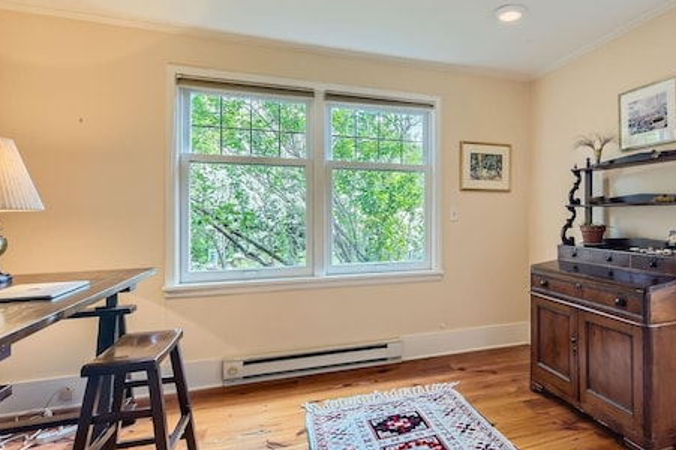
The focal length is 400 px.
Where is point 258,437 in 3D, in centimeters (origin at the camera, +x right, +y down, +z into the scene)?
(-40, 112, 220)

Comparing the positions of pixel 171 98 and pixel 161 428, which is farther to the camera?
pixel 171 98

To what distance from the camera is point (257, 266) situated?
3029 mm

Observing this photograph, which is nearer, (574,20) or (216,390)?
(574,20)

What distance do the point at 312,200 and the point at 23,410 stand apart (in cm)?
212

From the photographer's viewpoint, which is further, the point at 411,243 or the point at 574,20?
the point at 411,243

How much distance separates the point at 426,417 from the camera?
2.24 meters

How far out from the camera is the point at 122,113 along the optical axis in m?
2.75

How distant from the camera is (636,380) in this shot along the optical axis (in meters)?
1.76

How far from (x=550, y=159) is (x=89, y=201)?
337 cm

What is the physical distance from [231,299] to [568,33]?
295 centimetres

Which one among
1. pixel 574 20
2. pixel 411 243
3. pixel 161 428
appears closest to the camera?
pixel 161 428

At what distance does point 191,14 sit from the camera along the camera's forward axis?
2.57 m

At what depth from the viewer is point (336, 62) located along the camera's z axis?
303 centimetres

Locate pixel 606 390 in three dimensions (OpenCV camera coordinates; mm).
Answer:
(1418, 875, 1947)

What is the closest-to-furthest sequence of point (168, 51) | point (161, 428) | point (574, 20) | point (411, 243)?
point (161, 428), point (574, 20), point (168, 51), point (411, 243)

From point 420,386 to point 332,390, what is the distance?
59 cm

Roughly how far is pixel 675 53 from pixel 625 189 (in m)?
0.84

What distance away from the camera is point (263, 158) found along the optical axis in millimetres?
2989

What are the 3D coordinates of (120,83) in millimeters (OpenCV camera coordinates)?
(-1351, -902, 2734)

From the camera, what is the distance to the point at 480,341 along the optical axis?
3.30 meters

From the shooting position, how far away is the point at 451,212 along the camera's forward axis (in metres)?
3.25

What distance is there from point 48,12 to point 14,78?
0.44 metres
